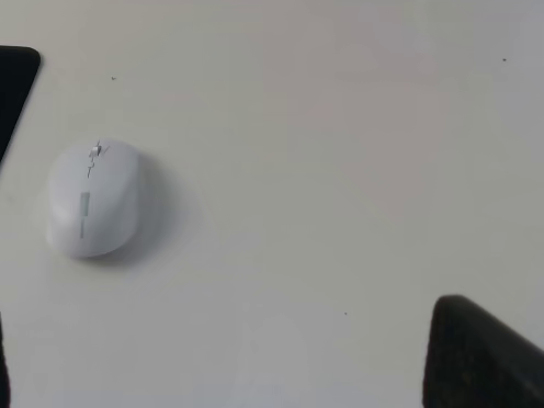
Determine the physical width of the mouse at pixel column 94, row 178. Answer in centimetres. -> 5.5 cm
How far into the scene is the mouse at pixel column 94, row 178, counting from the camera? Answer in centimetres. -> 40.9 cm
